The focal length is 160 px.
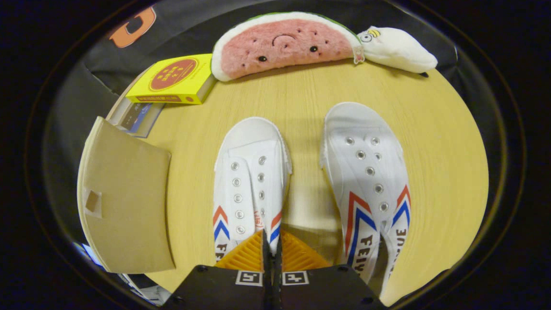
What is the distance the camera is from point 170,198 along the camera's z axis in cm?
21.2

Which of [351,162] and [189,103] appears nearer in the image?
[351,162]

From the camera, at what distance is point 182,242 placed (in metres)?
0.178

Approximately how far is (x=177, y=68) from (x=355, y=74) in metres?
0.413

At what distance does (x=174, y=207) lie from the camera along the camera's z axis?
0.206 metres

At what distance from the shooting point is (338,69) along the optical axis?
0.241 meters

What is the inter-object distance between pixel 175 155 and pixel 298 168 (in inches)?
8.67

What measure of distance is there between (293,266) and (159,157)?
25.1 centimetres

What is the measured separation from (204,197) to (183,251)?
0.125 m

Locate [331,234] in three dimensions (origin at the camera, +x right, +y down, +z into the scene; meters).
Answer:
(0.060, 0.096, 0.136)

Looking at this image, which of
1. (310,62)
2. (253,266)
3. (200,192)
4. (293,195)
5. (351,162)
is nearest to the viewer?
(253,266)

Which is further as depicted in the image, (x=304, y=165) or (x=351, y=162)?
(x=304, y=165)

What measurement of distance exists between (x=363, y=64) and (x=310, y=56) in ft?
0.418

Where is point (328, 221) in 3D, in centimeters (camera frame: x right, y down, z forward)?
(5.7, 8.1, 14.5)

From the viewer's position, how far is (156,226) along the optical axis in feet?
0.520

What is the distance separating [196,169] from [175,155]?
6.7 cm

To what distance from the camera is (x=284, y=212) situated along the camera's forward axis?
0.165m

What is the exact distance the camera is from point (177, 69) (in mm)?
273

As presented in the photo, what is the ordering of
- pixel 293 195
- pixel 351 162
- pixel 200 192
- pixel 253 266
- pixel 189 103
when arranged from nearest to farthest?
pixel 253 266, pixel 351 162, pixel 293 195, pixel 200 192, pixel 189 103

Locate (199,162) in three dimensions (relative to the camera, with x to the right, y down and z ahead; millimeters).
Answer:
(-122, 12, 227)

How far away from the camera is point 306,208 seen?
0.160m

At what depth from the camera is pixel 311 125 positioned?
0.205 metres
